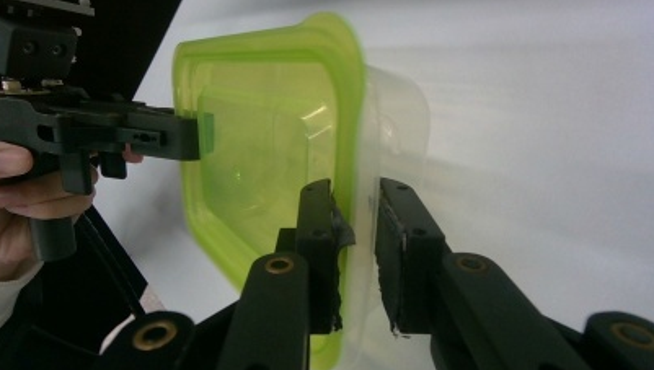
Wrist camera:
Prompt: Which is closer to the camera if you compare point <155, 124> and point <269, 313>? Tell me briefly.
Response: Point <269, 313>, by the look of it.

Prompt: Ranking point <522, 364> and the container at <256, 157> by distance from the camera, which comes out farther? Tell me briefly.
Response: The container at <256, 157> is the farther one.

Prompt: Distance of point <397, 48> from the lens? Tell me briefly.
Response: Somewhere near 206 mm.

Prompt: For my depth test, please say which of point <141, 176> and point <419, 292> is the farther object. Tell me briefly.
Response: I'd go with point <141, 176>.

